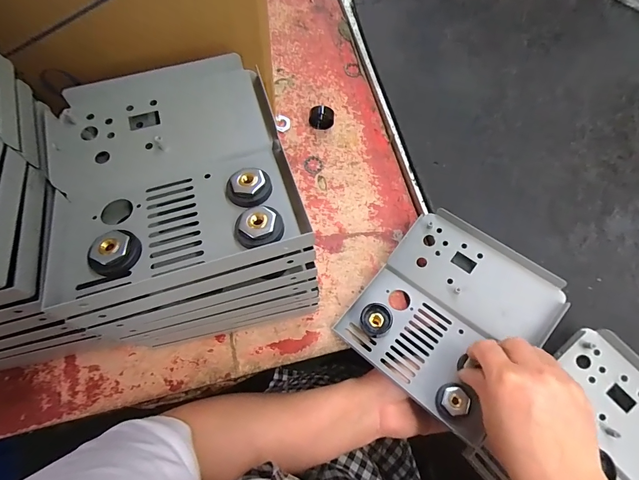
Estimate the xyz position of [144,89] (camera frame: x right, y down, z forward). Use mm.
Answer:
(-140, -121, 282)

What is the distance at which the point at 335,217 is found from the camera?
40.1 centimetres

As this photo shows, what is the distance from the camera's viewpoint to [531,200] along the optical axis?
402 mm

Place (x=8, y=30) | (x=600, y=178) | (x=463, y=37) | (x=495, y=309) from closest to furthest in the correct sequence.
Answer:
(x=8, y=30)
(x=495, y=309)
(x=600, y=178)
(x=463, y=37)

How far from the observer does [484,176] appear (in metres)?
0.414

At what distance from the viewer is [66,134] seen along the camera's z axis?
0.261m

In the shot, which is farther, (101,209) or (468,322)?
(468,322)

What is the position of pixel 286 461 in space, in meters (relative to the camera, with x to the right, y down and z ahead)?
(-0.029, 0.195, 0.310)

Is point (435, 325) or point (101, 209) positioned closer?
point (101, 209)

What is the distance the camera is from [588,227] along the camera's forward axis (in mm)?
389

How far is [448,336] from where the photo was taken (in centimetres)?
34.3

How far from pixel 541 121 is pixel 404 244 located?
0.264 metres

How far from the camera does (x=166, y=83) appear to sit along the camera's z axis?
0.286 m

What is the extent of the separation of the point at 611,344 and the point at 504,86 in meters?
0.337

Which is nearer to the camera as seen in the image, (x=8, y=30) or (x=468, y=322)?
(x=8, y=30)

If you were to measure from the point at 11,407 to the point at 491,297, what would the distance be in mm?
468

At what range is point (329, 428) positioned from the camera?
32.1 cm

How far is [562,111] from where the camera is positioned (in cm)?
46.3

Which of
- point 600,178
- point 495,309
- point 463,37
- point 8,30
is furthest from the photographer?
point 463,37

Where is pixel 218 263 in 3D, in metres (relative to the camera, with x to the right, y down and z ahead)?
(-0.059, 0.014, 0.207)

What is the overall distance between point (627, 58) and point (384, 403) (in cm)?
59.3

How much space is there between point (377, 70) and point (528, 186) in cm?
23.7

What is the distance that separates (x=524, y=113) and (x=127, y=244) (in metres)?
0.482
